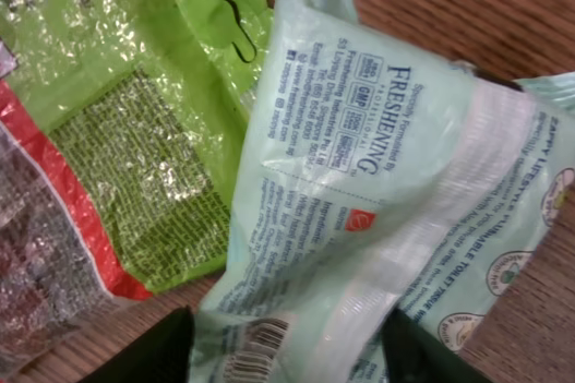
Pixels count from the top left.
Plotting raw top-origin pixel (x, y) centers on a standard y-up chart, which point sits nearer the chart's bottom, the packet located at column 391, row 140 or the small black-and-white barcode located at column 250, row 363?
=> the packet
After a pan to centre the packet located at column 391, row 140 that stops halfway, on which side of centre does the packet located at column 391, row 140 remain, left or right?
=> right
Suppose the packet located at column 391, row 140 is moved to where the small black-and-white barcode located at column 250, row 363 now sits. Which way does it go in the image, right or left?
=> left
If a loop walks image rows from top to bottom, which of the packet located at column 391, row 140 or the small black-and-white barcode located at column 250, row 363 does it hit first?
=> the packet
